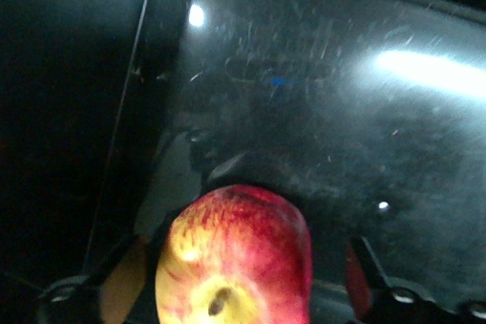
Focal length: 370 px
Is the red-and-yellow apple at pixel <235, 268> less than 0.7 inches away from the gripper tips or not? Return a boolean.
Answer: False
